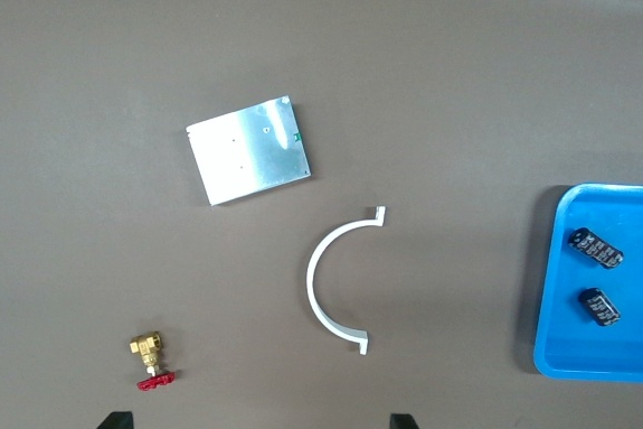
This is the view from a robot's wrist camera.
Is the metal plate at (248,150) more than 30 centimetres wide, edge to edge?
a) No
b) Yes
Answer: a
